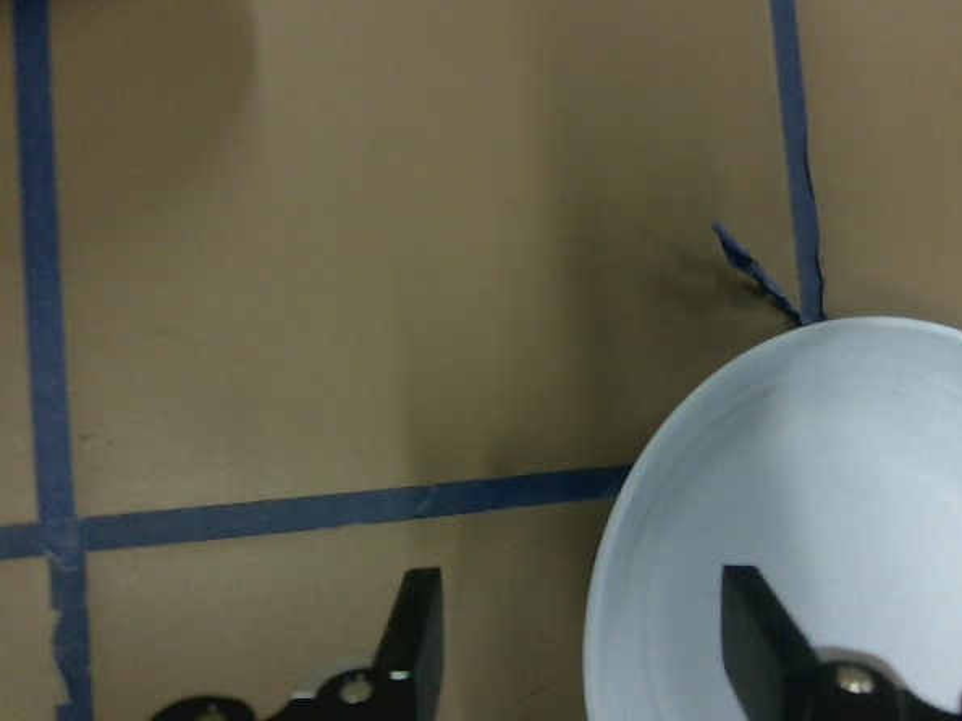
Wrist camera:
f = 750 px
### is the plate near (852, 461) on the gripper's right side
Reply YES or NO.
YES

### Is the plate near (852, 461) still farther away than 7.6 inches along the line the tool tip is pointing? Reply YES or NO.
NO

